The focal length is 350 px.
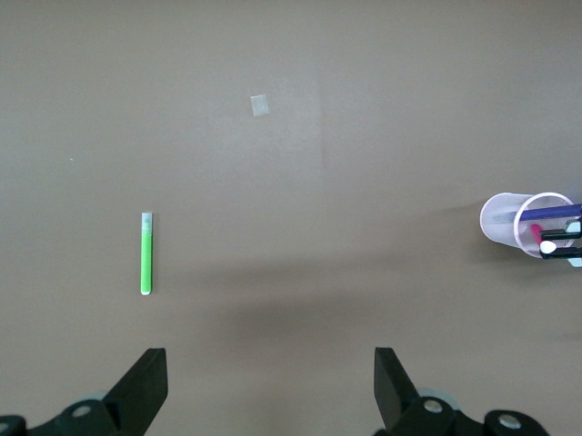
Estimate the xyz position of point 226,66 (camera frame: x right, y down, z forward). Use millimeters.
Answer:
(-103, -238, 537)

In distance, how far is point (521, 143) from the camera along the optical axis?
0.56 meters

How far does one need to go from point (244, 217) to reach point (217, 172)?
3.25 inches

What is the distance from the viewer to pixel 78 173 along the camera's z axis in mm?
550

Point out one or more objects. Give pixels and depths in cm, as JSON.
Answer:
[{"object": "green pen", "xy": [145, 254], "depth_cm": 55.7}]

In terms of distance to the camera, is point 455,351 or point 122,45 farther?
point 455,351

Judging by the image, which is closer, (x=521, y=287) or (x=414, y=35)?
(x=414, y=35)

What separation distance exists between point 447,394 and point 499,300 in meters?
0.18

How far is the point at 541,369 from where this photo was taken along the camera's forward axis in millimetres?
602

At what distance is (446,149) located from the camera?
1.831 ft

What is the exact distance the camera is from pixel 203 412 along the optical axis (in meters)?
0.60

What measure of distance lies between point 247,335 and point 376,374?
1.543ft

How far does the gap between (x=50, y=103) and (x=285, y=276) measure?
0.45m

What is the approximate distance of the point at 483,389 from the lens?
60.4cm

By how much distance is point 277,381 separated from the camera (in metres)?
0.59

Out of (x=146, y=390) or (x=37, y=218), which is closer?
(x=146, y=390)

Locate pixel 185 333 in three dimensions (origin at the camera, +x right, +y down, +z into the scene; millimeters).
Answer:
(-179, 186, 582)

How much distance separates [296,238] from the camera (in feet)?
1.86
